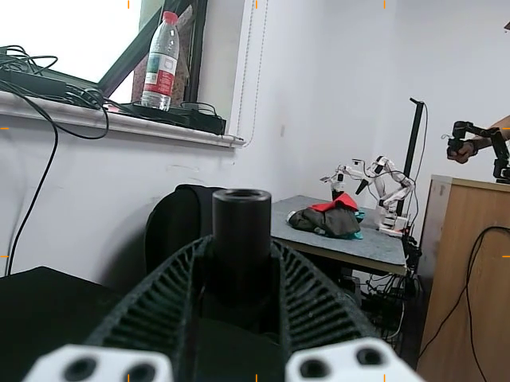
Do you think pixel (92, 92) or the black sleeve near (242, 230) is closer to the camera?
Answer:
black sleeve near (242, 230)
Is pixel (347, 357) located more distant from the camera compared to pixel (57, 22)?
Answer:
No.
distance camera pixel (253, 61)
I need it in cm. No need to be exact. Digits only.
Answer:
126
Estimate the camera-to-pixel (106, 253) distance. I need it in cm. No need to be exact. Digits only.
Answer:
75
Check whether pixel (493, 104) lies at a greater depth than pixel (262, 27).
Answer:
Yes.
